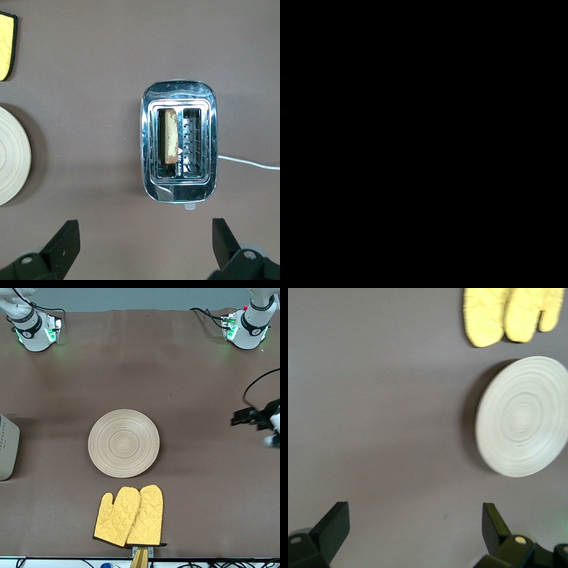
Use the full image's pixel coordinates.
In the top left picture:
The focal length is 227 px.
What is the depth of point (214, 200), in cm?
63.5
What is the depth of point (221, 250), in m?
0.128
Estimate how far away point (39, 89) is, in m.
0.626
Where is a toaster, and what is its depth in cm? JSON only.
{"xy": [178, 143], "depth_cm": 43.2}
